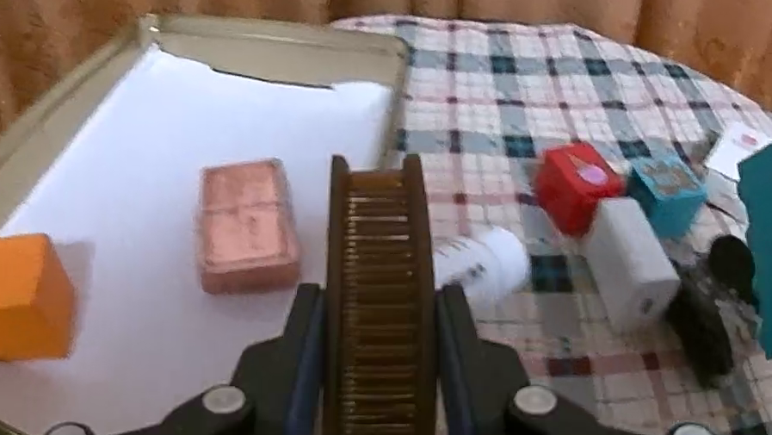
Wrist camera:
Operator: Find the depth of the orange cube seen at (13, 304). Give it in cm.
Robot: 15.6 centimeters
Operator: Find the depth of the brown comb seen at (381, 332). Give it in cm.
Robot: 10.6 centimeters
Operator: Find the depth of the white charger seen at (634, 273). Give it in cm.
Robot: 20.0 centimeters
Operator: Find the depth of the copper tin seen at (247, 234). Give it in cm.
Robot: 22.5 centimeters
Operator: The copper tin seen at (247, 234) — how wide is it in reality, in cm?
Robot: 4.3 centimeters
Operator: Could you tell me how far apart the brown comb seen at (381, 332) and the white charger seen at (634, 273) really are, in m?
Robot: 0.143 meters
